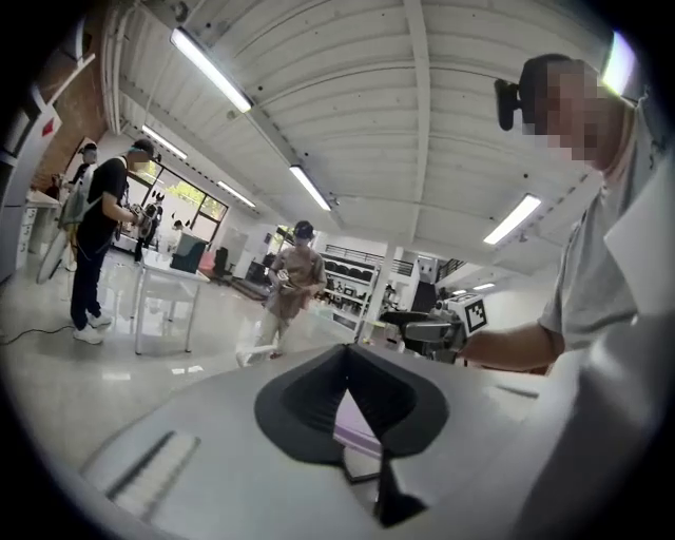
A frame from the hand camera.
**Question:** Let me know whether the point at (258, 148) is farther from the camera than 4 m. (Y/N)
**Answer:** N

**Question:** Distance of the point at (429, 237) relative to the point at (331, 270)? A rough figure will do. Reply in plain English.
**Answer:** Estimated: 2.5 m.

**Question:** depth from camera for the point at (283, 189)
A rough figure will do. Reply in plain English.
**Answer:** Roughly 3.5 m.

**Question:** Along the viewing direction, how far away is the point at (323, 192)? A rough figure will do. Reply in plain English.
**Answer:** Estimated at 3.2 m.

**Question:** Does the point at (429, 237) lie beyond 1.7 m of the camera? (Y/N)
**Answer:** Y

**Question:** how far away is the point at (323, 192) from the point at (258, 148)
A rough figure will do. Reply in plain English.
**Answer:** It's about 1.5 m.

